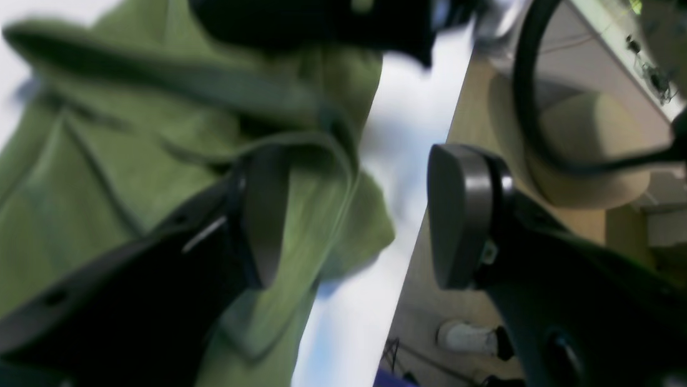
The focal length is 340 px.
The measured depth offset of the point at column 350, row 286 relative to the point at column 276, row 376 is 4.7 centimetres.
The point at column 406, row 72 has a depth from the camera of 28.6 centimetres.
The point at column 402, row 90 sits 27.9 centimetres from the camera.
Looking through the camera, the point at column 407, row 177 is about 26.3 centimetres away.
